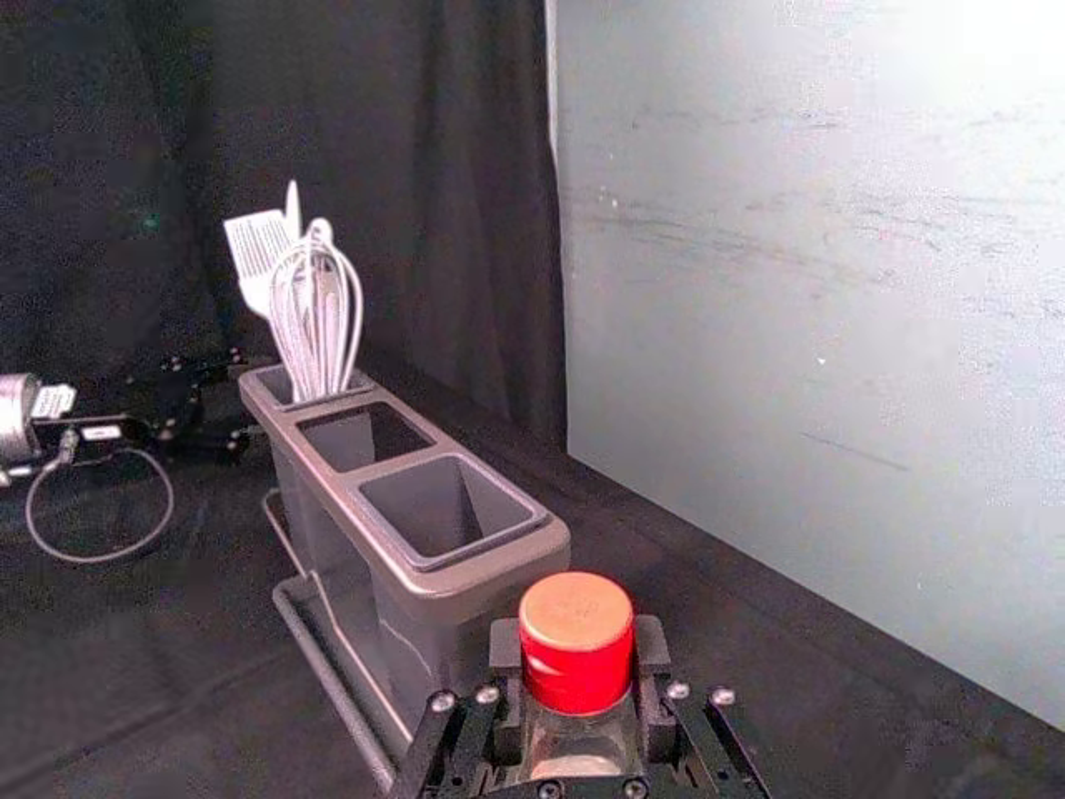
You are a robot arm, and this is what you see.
Operator: open gripper how much for the red cap?
Robot: 1.0 inches
